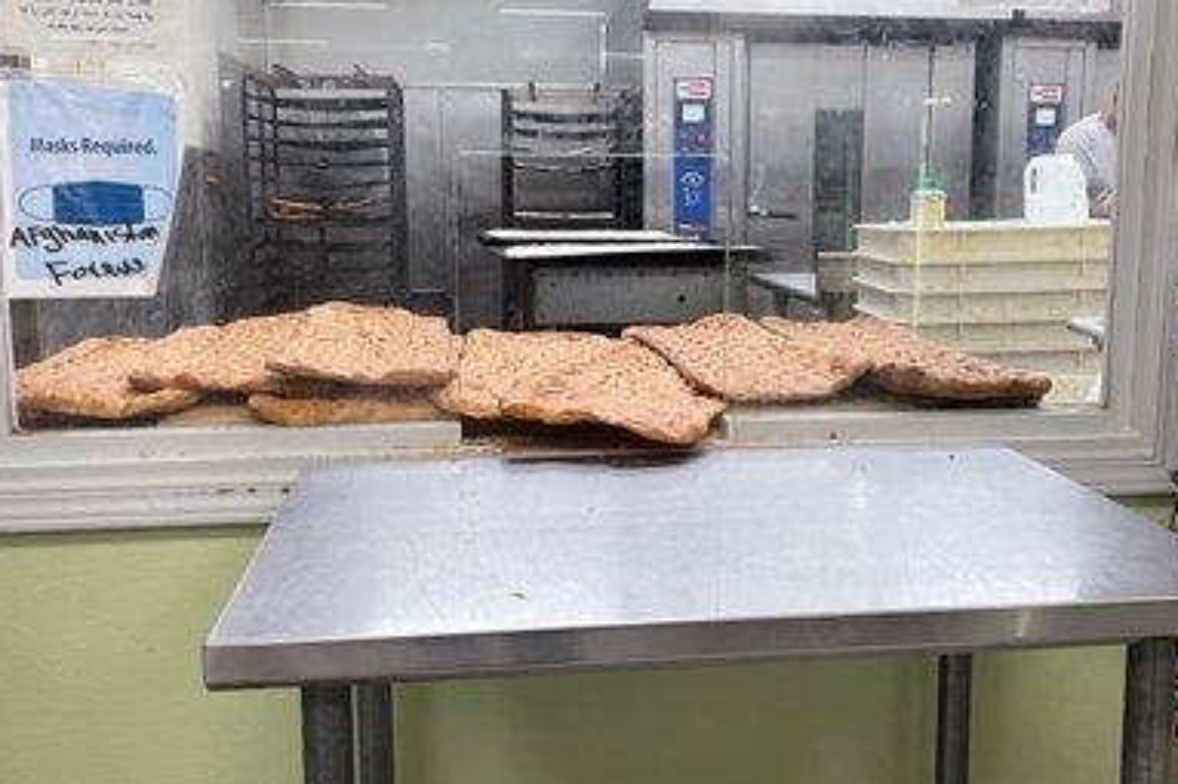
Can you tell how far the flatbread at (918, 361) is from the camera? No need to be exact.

6 feet

